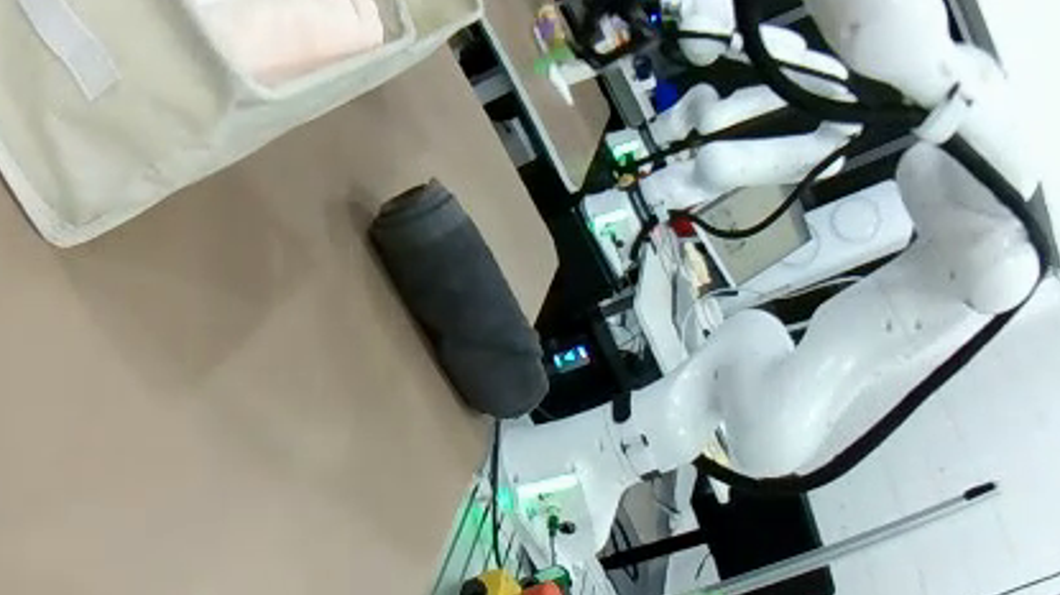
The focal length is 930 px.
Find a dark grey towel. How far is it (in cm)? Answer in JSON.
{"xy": [455, 294], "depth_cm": 72.6}
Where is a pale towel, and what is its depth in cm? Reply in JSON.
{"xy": [282, 8], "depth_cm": 48.1}
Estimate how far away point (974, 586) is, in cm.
265.9
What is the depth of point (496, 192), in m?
1.09
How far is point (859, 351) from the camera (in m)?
0.90
